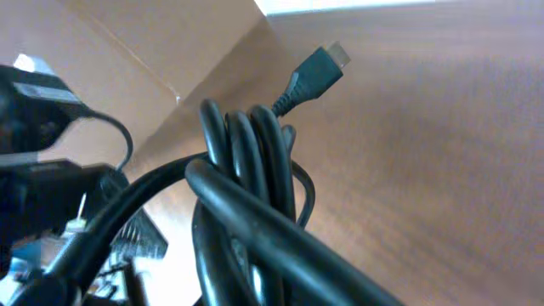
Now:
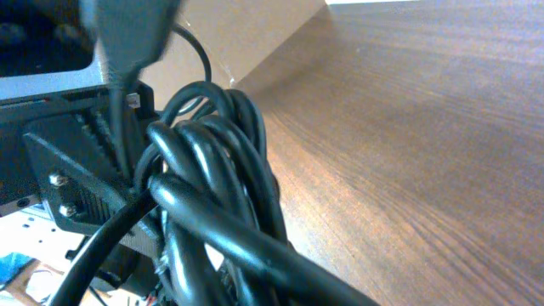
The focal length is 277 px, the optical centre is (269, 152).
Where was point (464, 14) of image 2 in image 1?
[384, 18]
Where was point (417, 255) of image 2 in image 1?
[368, 253]
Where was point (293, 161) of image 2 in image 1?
hidden
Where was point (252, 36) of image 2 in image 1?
[192, 52]
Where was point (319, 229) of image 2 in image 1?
hidden
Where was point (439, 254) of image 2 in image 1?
[387, 249]
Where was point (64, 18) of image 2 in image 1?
moved
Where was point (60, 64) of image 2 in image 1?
moved
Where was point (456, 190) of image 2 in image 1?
[396, 184]
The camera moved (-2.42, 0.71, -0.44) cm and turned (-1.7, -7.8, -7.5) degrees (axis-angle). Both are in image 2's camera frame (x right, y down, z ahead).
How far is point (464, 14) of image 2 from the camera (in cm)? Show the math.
Same point in image 1: (384, 18)
Lens distortion: small
Without the rotation = (384, 18) rotated by (1.7, 7.8, 7.5) degrees = (452, 17)
Shift in x = 452 - 464 = -12 px
Pixels from centre = 452 - 269 = 183 px
Depth = (focal length * move right - pixels from centre * move ahead) / shift = (277 * (-2.42) - 183 * (-0.44)) / (-12) = (-670.34 - (-80.52)) / (-12) = -589.82 / (-12) = 49.2 cm
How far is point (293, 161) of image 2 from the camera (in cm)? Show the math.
Same point in image 1: hidden, so can't triangulate
Depth ≈ 50.6 cm
